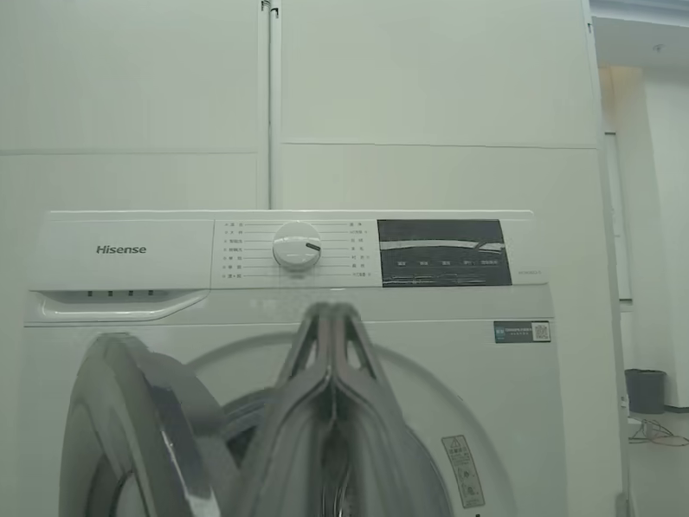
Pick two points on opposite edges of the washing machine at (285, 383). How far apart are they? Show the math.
Actual span: about 59.2 cm
Endpoints: (20, 383), (558, 383)
Apparent span = 558 - 20 = 538 px
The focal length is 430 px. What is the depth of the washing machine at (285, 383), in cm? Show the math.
Depth = focal length * actual span / apparent span = 430 * 59.2 / 538 = 47.3 cm
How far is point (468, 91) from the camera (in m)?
1.102
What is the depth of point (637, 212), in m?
2.990
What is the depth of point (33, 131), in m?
1.053
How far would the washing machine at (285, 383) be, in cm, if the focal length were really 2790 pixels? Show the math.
Depth = focal length * actual span / apparent span = 2790 * 59.2 / 538 = 307.0 cm
